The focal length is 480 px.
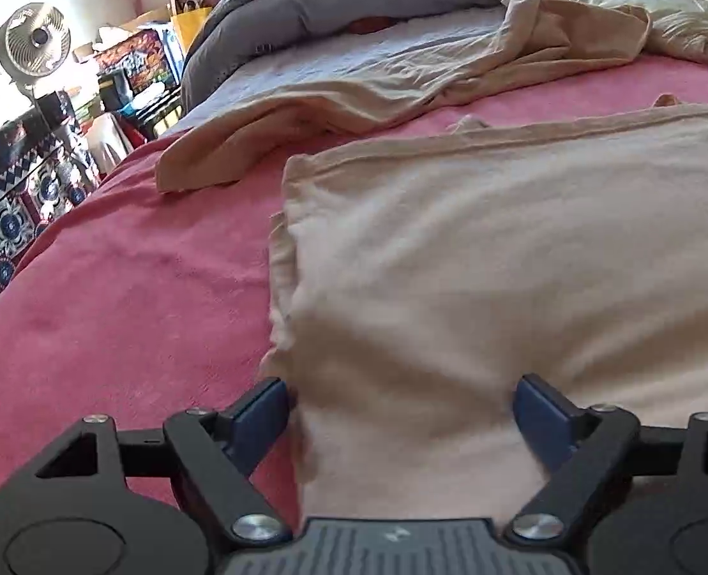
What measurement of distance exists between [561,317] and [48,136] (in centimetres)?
159.4

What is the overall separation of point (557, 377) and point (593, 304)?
0.037 meters

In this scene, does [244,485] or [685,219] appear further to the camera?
[685,219]

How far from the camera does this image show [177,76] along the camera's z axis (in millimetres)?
1791

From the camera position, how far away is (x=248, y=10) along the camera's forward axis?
36.03 inches

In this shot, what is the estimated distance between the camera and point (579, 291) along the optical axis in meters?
0.169

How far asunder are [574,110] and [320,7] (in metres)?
0.766

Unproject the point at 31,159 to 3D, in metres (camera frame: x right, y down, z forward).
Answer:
(-1.004, -0.378, 1.186)

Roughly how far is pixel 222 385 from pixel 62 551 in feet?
0.467

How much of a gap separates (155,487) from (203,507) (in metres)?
0.096

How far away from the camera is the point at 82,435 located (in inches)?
3.45

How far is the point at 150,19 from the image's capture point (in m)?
1.802

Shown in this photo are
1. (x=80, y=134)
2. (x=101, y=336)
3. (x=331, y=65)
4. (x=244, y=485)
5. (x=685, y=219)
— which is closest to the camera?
(x=244, y=485)

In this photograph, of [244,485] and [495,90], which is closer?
[244,485]

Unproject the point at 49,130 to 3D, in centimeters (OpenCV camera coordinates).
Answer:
(-99.1, -48.8, 124.5)

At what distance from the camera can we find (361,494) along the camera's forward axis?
12.6cm

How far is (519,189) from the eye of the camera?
0.747 feet

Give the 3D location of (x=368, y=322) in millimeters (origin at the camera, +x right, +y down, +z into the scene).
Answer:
(5, 12, 166)

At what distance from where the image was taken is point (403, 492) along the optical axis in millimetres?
122

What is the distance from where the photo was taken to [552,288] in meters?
0.173

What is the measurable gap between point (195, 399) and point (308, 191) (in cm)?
12.6

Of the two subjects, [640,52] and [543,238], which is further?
[640,52]

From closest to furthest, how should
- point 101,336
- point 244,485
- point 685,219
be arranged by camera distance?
point 244,485 → point 685,219 → point 101,336
